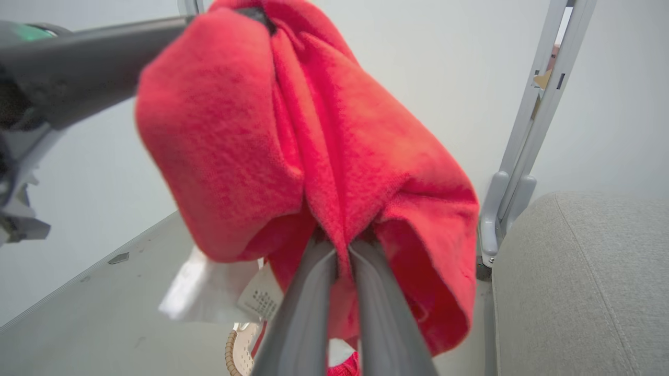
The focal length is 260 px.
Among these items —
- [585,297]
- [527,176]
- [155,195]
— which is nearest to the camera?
[585,297]

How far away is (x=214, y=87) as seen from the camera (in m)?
0.070

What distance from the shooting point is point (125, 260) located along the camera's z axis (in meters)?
0.772

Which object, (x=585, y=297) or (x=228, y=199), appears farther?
(x=585, y=297)

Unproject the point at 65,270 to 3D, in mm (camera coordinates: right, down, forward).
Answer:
(-651, 202, 598)

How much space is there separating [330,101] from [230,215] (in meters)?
0.052

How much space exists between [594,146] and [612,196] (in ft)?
0.968

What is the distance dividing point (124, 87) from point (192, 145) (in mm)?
28

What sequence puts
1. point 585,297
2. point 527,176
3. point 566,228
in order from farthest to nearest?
point 527,176
point 566,228
point 585,297

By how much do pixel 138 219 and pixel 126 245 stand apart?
3.13 inches

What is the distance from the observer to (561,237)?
0.361m

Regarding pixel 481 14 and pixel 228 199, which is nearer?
pixel 228 199

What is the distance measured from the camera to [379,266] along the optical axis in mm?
73

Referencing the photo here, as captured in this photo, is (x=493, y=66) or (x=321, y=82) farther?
(x=493, y=66)

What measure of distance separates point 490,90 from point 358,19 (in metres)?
0.385

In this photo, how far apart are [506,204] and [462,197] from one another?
77.0 centimetres

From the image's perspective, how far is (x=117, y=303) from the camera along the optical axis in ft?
2.113

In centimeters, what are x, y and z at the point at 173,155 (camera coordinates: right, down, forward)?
(-4.5, -0.9, 7.2)

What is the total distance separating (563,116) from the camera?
59.2 centimetres

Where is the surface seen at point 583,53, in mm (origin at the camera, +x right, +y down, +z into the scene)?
(543, -291, 527)

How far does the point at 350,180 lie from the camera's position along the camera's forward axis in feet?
0.288

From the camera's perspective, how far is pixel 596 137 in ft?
1.912

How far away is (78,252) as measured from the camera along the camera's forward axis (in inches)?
24.23
